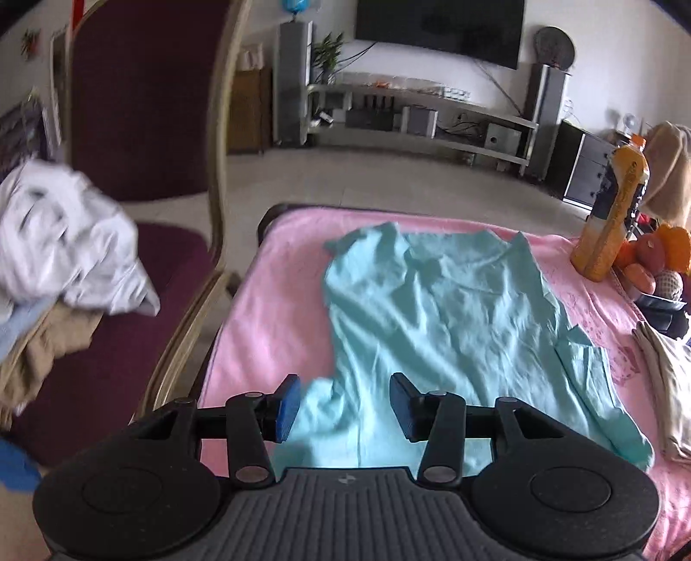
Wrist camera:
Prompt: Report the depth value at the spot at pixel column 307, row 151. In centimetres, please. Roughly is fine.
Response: 206 centimetres

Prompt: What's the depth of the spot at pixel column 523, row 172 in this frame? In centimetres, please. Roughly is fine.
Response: 204 centimetres

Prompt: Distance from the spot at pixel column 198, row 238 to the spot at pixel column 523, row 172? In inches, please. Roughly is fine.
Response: 95 inches

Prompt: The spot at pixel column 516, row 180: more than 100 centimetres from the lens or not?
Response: yes

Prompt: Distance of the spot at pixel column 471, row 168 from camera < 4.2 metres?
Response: yes

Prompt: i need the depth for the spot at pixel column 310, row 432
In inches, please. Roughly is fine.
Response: 10 inches

